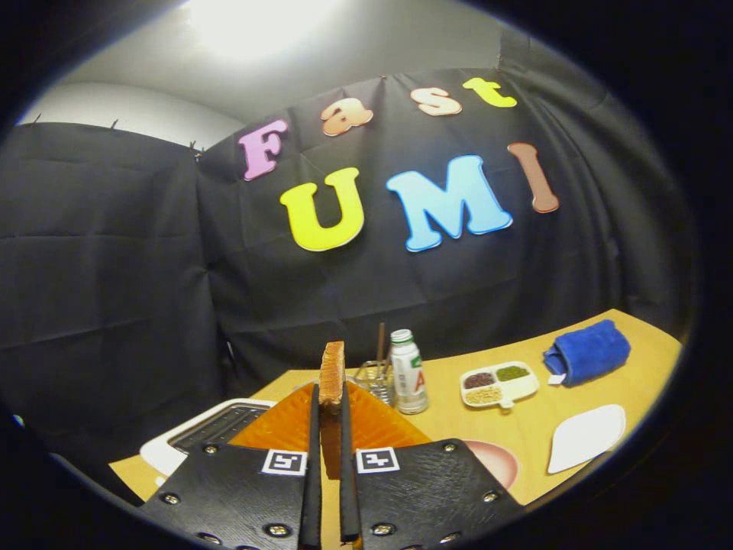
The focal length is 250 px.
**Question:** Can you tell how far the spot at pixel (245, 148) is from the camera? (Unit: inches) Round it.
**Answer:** 40 inches

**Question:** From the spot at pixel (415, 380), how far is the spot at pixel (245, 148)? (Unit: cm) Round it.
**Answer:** 135 centimetres

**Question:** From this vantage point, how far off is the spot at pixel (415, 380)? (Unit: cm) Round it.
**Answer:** 42 centimetres

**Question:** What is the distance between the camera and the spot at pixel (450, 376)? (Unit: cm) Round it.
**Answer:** 56 centimetres

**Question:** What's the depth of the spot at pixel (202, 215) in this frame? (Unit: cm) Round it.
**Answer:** 105 centimetres

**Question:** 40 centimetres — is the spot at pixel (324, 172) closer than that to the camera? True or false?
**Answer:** false

